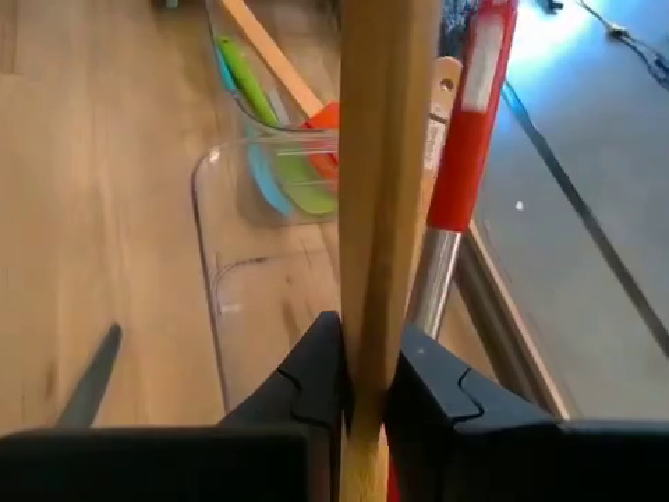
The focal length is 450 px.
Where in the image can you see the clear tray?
(262, 237)

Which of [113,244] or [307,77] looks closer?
[113,244]

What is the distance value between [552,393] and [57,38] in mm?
444

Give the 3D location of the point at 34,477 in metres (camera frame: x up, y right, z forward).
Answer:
(-0.018, -0.024, 0.034)

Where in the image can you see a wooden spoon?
[388, 183]

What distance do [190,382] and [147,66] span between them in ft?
0.83

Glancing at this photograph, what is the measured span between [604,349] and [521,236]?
0.43 meters

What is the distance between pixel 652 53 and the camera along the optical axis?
2351mm

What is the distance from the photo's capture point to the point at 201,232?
301mm

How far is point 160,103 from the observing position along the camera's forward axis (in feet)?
1.12

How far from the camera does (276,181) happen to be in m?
0.32

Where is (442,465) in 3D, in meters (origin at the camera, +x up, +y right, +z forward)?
(-0.029, 0.015, 0.062)

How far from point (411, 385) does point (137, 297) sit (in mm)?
236

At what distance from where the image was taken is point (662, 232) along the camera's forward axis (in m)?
1.79

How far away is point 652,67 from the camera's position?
2311mm

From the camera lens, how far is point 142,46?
0.36 meters

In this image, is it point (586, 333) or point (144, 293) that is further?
point (586, 333)

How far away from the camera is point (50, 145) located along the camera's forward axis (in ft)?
0.98

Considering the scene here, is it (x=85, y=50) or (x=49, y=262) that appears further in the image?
(x=85, y=50)
